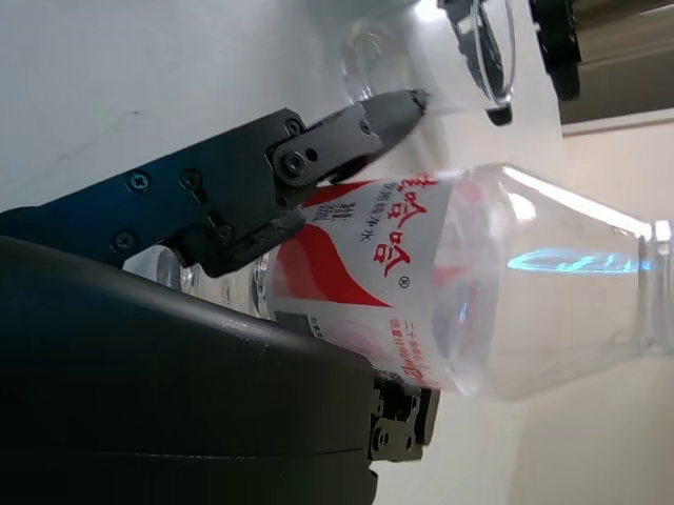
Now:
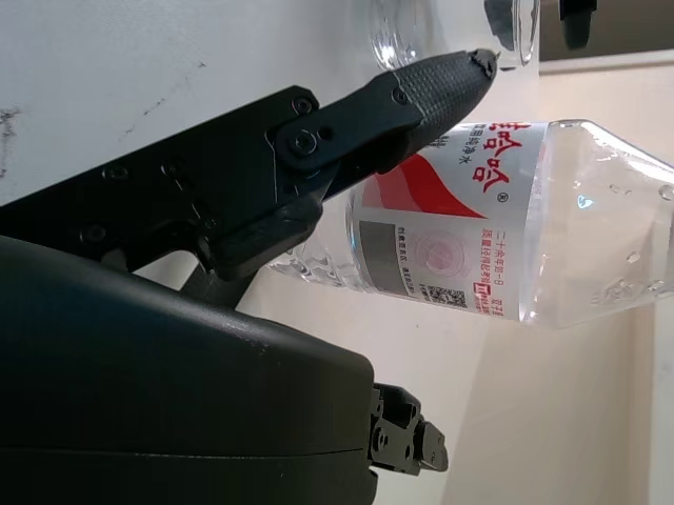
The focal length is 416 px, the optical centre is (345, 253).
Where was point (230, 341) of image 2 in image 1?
on the gripper
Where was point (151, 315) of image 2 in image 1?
on the gripper
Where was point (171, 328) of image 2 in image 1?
on the gripper
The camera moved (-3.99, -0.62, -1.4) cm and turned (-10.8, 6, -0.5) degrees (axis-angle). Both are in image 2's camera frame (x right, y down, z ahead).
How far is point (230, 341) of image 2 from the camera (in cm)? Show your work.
Match in image 1: it moves with the camera, so can't triangulate
Estimated depth ≈ 6.2 cm
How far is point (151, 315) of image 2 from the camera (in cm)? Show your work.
Match in image 1: it moves with the camera, so can't triangulate
Estimated depth ≈ 5.5 cm
